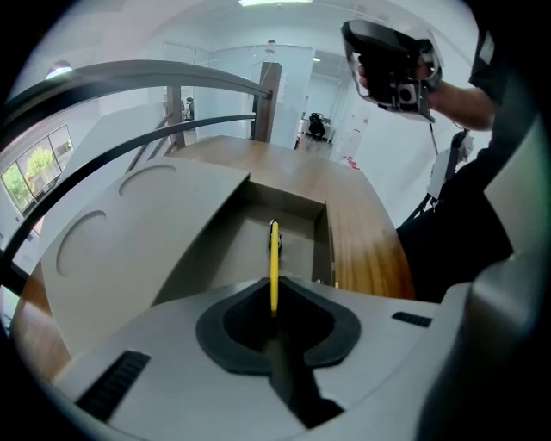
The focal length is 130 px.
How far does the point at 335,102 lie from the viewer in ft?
12.86

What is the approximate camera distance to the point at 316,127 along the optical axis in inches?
168.33

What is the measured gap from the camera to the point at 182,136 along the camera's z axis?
4.836 ft

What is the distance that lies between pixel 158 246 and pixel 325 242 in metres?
0.14

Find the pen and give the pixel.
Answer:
[274,259]

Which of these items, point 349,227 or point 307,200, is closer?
point 307,200

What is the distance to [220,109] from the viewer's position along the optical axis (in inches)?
97.35

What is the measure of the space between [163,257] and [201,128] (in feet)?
12.99

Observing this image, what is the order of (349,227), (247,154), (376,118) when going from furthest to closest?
(376,118) > (247,154) > (349,227)

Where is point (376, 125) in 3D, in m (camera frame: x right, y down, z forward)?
(1.431, -1.284, 1.302)

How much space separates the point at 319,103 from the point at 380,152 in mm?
4887

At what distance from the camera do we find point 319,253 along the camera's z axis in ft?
0.43

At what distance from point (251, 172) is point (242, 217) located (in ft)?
0.46

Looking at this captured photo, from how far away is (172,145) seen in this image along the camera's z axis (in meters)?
1.45

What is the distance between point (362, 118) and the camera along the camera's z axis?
1533 millimetres

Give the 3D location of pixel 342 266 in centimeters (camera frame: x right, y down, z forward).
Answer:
(8.3, 6.1, 14.3)

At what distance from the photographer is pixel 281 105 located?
2315 millimetres

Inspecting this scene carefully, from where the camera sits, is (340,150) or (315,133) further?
(315,133)
